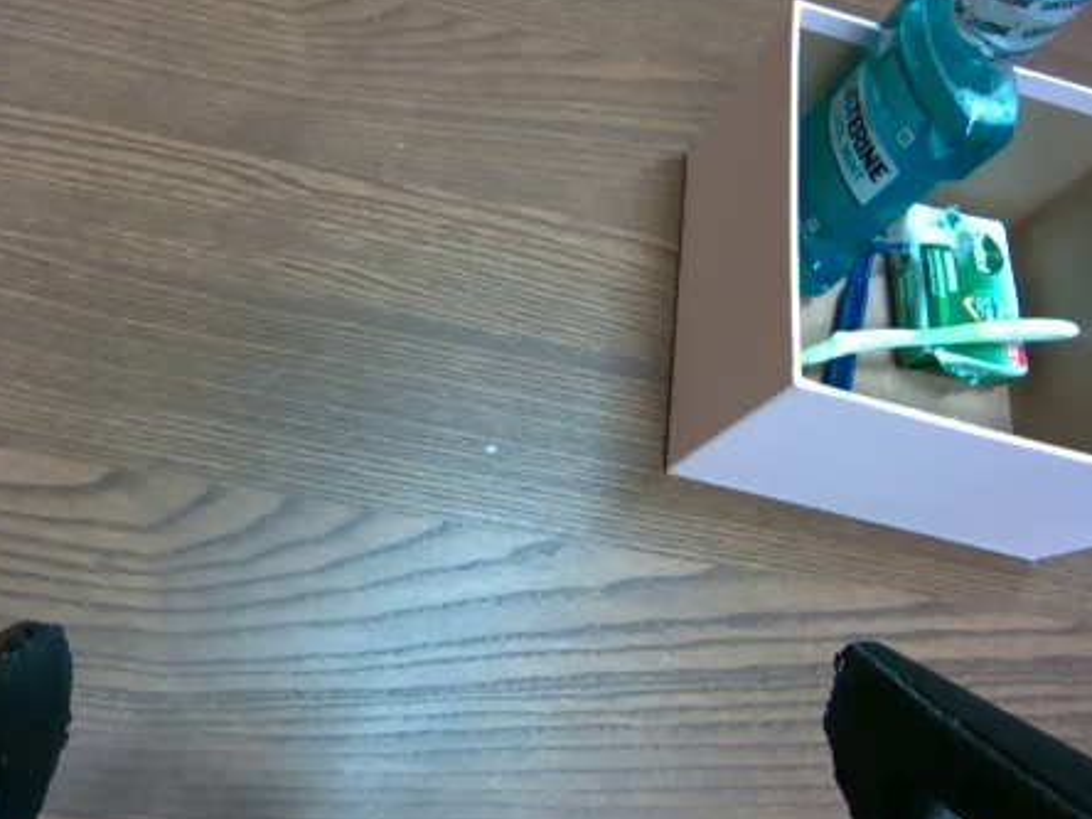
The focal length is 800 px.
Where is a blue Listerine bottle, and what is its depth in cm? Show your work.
Pixel: (916, 119)
Edge pixels: (869, 52), (992, 155)
Span in the image = √((992 − 869)² + (155 − 52)²) = 160 px
Actual span ≈ 6.4 cm
Distance from the camera = focal length × actual span ÷ span in the image = 800 × 6.4 ÷ 160 = 32.0 cm
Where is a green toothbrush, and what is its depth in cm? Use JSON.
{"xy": [1019, 328], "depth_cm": 37.0}
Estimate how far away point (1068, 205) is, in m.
0.392
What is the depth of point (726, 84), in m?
0.453
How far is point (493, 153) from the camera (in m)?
0.404
